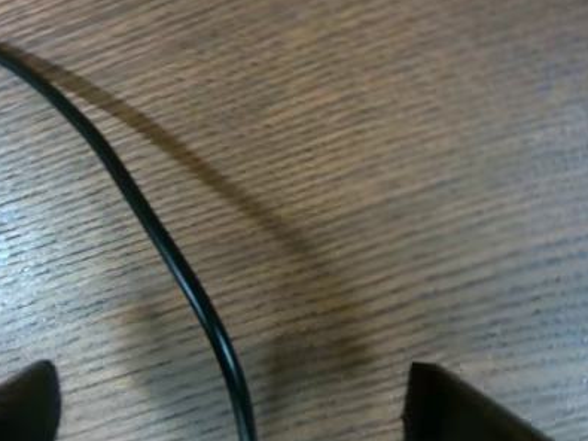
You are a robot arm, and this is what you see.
Prompt: How far is pixel (x=435, y=133) from where the picture was taken?
Response: 108 mm.

Prompt: From the camera, how far is pixel (x=518, y=353)?
Response: 114 mm.

Prompt: If I'm looking through this camera, how far away is pixel (x=283, y=330)?
Response: 111 mm.

Prompt: Estimate, in the real 3D scene, the distance from pixel (x=66, y=304) to pixel (x=564, y=210).
Response: 114 mm.

Prompt: In the actual world, pixel (x=435, y=133) is how far from pixel (x=283, y=330)?
Response: 55 mm.

Prompt: distance from camera to pixel (x=66, y=304)?
Response: 109 mm.

